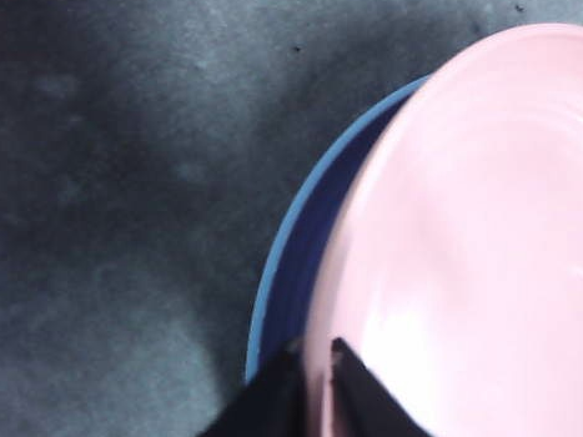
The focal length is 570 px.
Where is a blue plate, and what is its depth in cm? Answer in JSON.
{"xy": [296, 259], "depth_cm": 16.5}
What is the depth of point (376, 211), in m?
0.14
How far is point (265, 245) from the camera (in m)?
0.18
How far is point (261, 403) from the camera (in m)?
0.09
